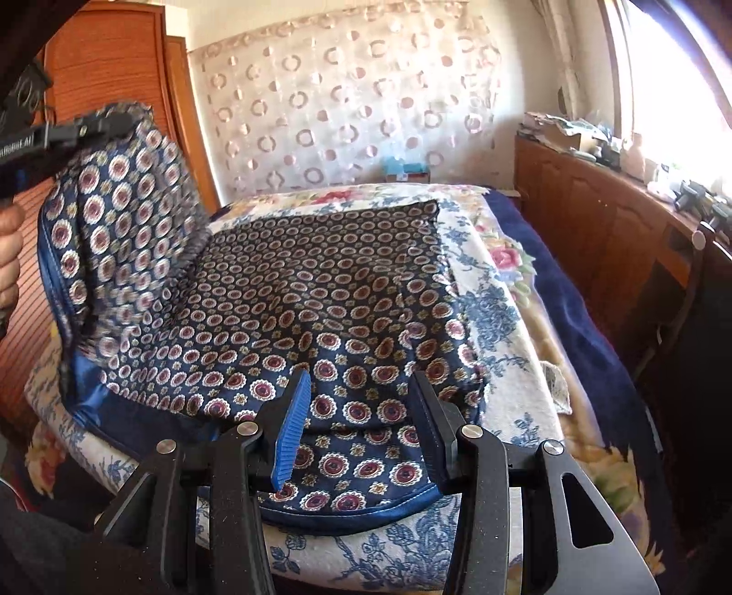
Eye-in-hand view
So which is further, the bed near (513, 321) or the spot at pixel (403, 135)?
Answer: The spot at pixel (403, 135) is more distant.
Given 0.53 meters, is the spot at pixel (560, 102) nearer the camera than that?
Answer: No
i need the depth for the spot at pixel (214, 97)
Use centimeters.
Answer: It's about 160.1 centimeters away.
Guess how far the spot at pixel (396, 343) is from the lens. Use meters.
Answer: It's about 0.173 meters away.
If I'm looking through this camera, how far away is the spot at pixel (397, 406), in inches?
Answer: About 5.6 inches.
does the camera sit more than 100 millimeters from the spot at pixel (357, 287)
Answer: Yes
